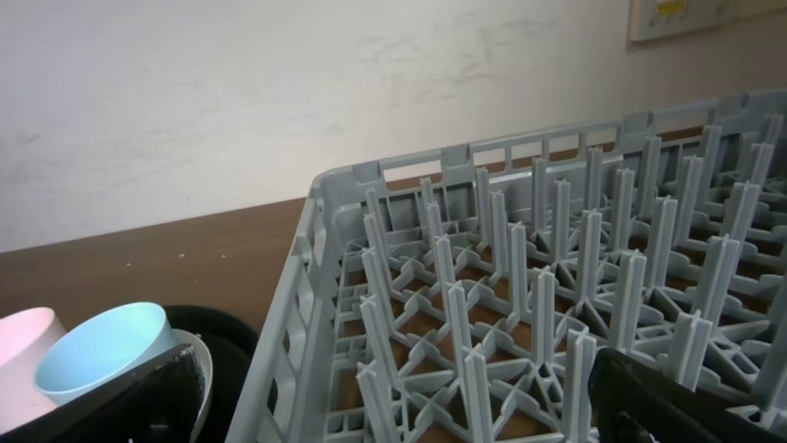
* **the blue cup @ 127,334 side-to-side offset relative to the gripper:** left 19 centimetres
* **fingertip-to-small pink cup @ 31,327 lateral offset:** left 27 centimetres
* **the blue cup @ 127,334 depth along approach from the fingertips:** 15 centimetres
